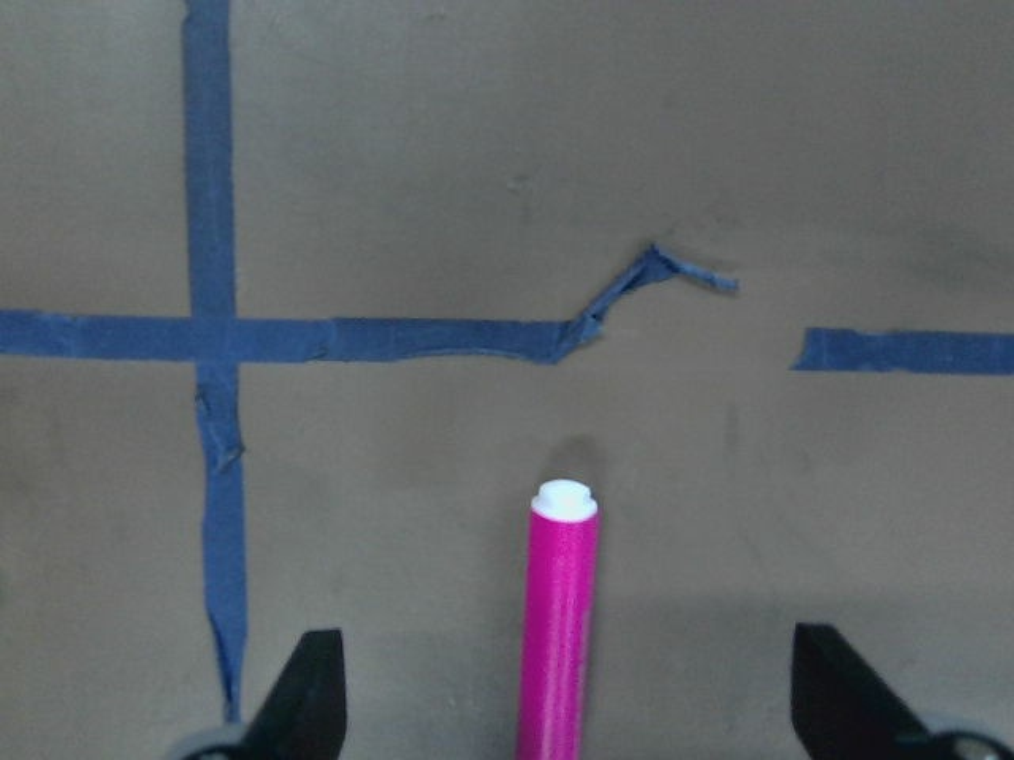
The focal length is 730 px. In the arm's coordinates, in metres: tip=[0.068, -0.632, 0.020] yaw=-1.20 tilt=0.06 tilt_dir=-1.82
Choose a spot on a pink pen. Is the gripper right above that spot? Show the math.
Pink pen: at (564, 510)
Going straight down, the gripper lands at: (560, 626)
Error right in the picture ≈ 0.000 m
Error up in the picture ≈ 0.029 m
Picture right, in the arm's axes = (cos(yaw), sin(yaw)) = (cos(-1.20), sin(-1.20)) = (0.362, -0.932)
Picture up, in the arm's axes = (-sin(yaw), cos(yaw)) = (0.932, 0.362)
Move = error right × picture right + error up × picture up = 0.000 × (0.362, -0.932) + 0.029 × (0.932, 0.362) = (0.027, 0.010) m
New position = tip + move = (0.068, -0.632) + (0.027, 0.010) = (0.095, -0.622) m
Distance to move = √(0.027² + 0.010²) = 0.029 m
Lined up (within 0.02 m)? 0.029 ≥ 0.02, so no
